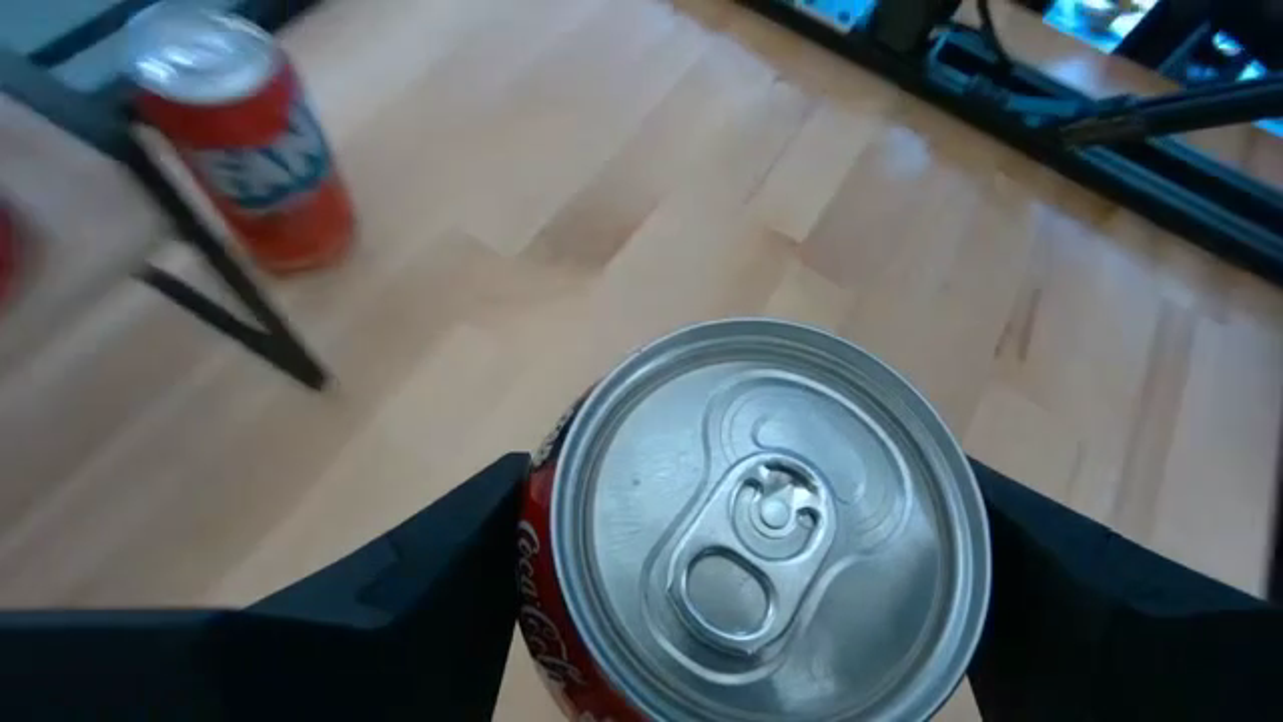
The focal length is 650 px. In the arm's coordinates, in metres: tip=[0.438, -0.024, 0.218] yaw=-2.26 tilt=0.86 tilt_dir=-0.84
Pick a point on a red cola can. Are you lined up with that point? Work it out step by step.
Red cola can: at (762, 526)
Where the gripper would land if it went straight down: (707, 480)
Error right in the image ≈ -0.001 m
Error up in the image ≈ -0.015 m
Image right, in the arm's axes = (cos(yaw), sin(yaw)) = (cos(-2.26), sin(-2.26)) = (-0.636, -0.772)
Image up, in the arm's axes = (-sin(yaw), cos(yaw)) = (0.772, -0.636)
Move = error right × image right + error up × image up = -0.001 × (-0.636, -0.772) + (-0.015) × (0.772, -0.636) = (-0.011, 0.010) m
Target = tip + move = (0.438, -0.024) + (-0.011, 0.010) = (0.427, -0.014) m
Length of the move = √((-0.011)² + 0.010²) = 0.015 m
Lined up (within 0.02 m)? 0.015 < 0.02, so yes
